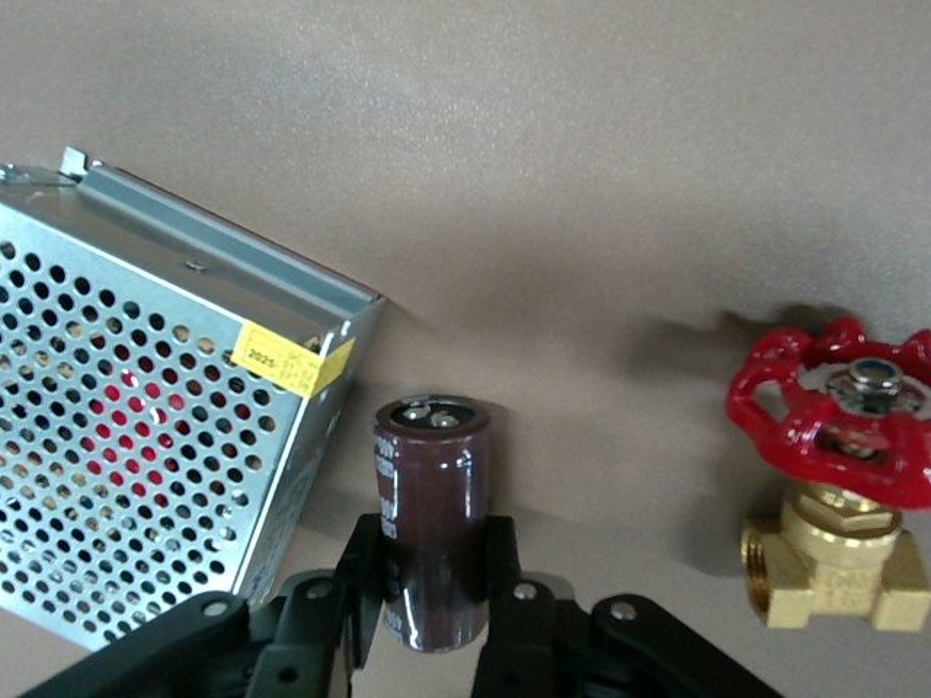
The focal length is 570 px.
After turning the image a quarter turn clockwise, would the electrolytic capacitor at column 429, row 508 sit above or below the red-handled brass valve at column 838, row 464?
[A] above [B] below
A
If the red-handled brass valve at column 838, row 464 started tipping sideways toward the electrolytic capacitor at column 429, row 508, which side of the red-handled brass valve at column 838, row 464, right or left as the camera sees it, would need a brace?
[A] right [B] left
B
